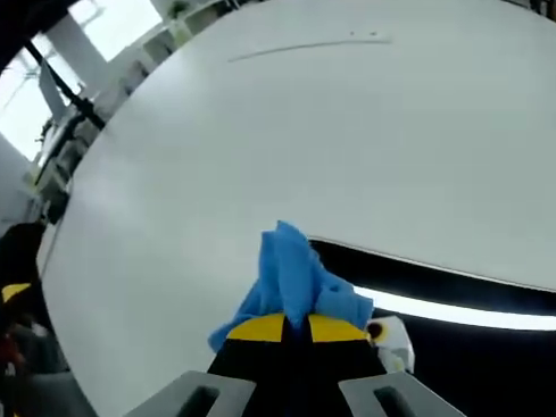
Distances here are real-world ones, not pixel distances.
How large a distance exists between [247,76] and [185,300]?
1.007 feet

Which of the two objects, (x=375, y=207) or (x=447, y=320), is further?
(x=375, y=207)

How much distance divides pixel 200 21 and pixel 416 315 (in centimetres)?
427.5

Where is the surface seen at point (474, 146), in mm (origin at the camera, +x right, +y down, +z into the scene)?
(157, -50, 140)

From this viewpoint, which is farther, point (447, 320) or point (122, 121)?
point (122, 121)

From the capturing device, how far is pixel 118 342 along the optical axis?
6.78 inches

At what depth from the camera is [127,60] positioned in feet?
11.16

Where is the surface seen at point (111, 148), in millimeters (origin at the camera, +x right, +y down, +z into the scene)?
(-360, -130, 417)

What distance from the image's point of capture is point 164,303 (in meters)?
0.17

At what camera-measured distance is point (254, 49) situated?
0.38m

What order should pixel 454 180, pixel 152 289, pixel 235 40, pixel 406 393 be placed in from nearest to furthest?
pixel 406 393 < pixel 454 180 < pixel 152 289 < pixel 235 40

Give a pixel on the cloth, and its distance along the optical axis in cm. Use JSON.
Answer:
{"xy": [289, 282], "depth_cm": 11.4}

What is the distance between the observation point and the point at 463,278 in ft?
0.34

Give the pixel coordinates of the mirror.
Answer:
(465, 350)

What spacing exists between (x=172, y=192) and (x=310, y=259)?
0.18 m

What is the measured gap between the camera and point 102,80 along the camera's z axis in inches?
125.63

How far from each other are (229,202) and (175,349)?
5.14 inches

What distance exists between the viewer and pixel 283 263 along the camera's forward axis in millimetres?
120

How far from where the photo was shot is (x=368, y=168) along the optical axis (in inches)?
6.59
